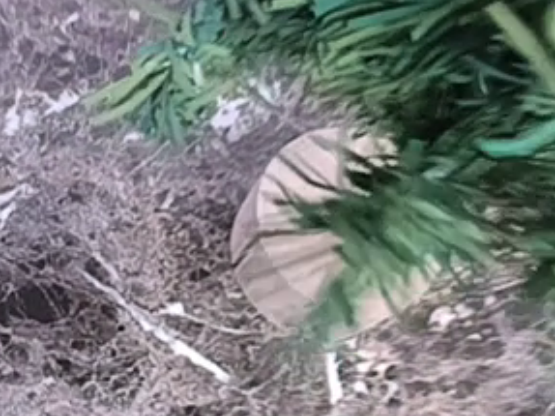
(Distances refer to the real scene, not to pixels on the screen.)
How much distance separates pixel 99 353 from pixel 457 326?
0.621 ft

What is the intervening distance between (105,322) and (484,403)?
0.20 m

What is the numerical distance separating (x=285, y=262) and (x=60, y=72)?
0.16 meters

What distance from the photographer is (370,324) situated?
1.111 ft

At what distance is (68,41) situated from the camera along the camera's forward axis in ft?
1.15

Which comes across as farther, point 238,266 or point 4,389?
point 238,266

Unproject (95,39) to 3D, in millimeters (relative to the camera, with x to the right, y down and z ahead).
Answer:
(-103, -94, 356)

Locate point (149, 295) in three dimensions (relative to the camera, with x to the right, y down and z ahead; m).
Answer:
(-0.061, 0.042, 0.311)

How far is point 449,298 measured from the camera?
1.173ft

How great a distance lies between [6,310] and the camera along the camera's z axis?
0.29 metres

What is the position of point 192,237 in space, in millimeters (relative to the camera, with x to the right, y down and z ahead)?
(-42, 15, 329)

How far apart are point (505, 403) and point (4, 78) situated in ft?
1.06

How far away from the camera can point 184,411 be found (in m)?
0.29

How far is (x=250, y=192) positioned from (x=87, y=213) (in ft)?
0.27

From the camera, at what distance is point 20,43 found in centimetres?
34.1

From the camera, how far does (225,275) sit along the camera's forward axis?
0.32m

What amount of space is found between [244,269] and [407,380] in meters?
0.10

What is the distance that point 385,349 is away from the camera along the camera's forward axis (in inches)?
13.20

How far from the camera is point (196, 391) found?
0.30 meters
